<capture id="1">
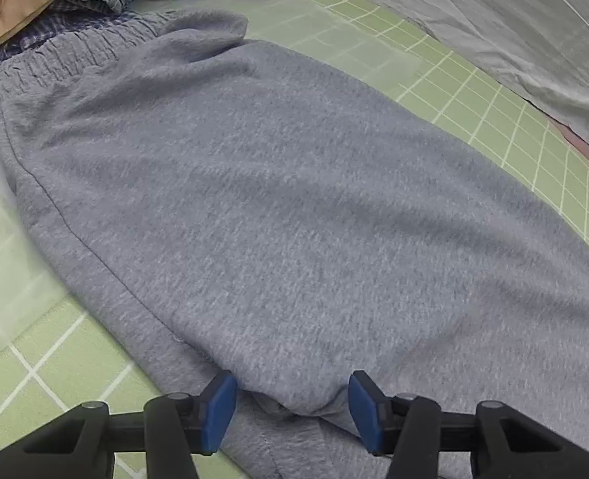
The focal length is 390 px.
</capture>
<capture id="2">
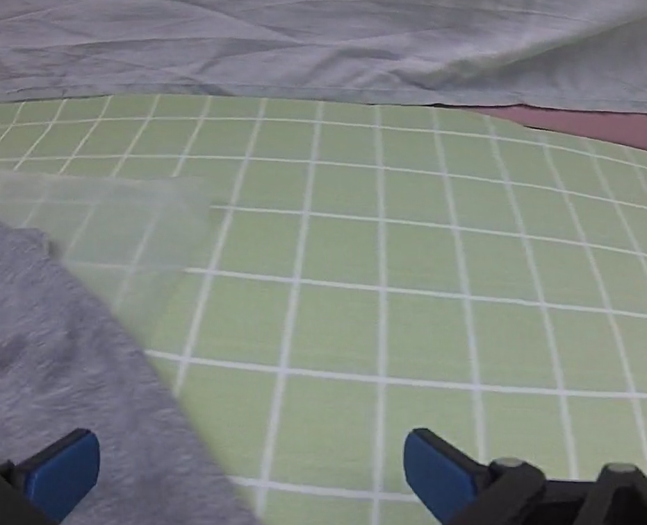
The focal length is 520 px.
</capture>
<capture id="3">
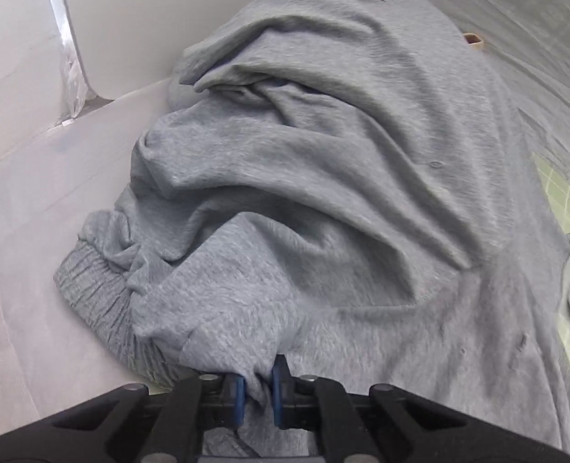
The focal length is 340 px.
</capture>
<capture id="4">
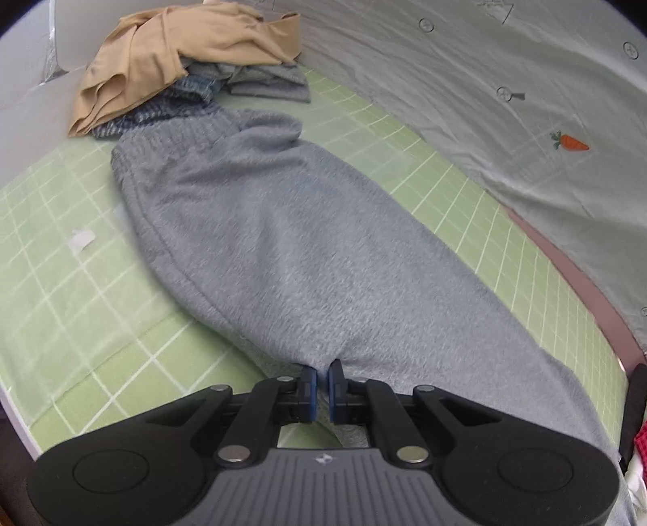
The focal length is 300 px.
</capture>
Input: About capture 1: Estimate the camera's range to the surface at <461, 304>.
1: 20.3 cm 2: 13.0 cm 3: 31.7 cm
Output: 1
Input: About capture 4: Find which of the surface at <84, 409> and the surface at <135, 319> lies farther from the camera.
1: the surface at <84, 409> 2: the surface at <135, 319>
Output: 2
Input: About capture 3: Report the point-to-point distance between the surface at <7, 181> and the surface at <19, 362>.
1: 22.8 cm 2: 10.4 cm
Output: 1
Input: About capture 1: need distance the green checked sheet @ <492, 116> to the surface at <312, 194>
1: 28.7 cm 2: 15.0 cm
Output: 1
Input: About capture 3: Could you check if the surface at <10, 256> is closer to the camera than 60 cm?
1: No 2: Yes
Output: 2
